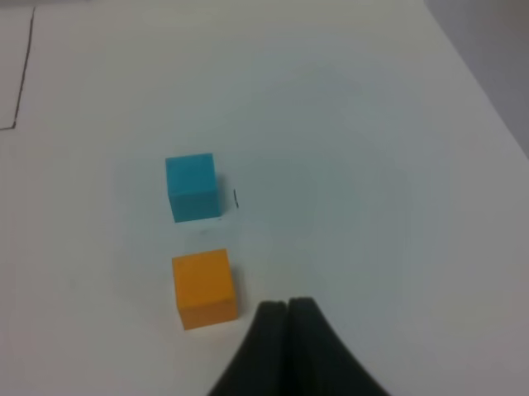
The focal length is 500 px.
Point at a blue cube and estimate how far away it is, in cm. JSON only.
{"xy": [192, 181], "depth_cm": 40.7}
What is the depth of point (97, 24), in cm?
60.4
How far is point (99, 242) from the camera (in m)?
0.42
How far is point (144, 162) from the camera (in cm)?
47.1
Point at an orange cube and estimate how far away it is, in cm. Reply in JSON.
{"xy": [207, 301], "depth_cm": 34.5}
